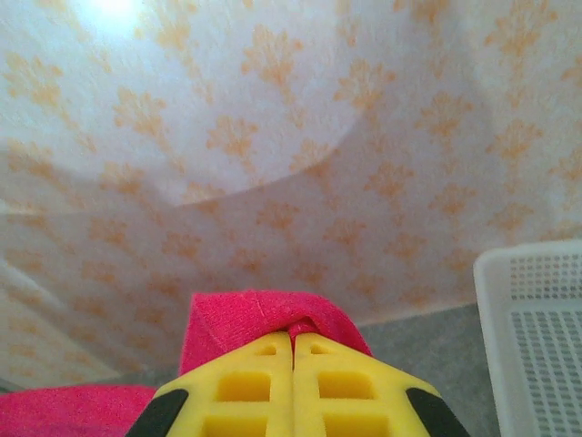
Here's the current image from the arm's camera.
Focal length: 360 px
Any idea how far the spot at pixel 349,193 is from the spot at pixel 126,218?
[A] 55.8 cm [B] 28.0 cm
[B]
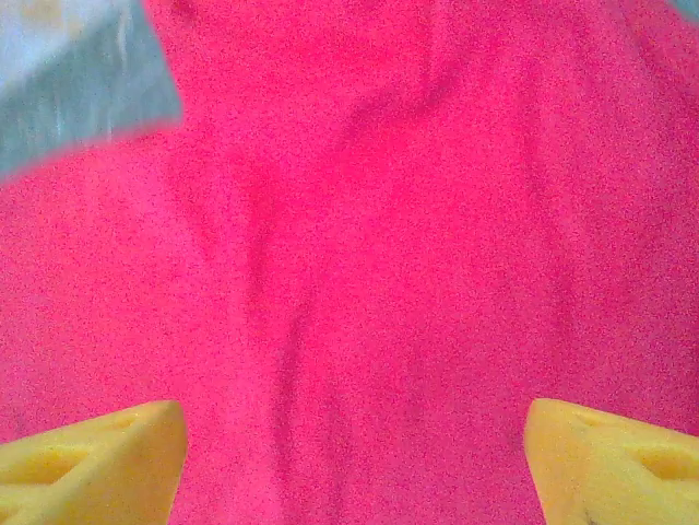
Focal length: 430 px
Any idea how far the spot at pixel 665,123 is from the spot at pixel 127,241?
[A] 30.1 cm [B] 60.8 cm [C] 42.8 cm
[A]
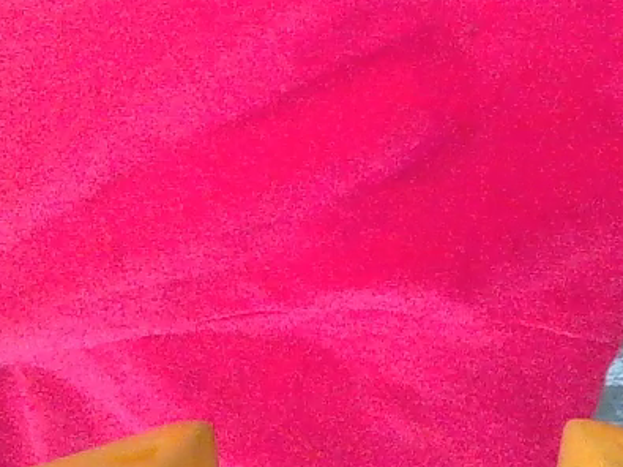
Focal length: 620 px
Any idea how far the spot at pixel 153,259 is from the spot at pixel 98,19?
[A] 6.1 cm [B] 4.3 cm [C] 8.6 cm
[A]
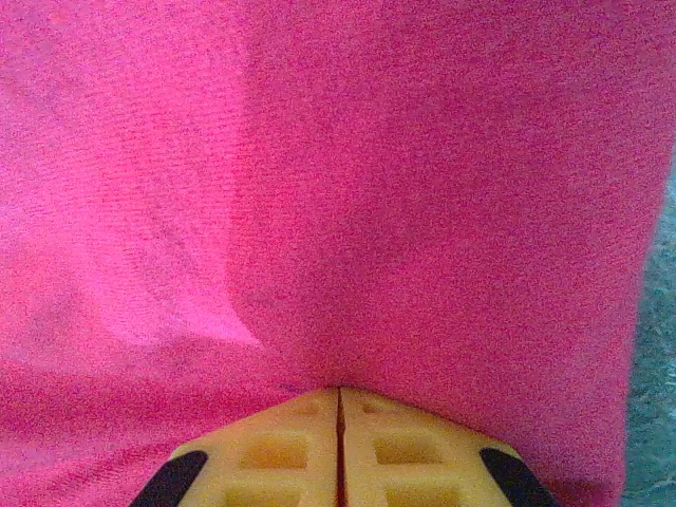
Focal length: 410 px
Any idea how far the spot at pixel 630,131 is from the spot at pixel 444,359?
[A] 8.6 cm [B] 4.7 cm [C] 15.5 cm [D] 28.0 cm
[B]
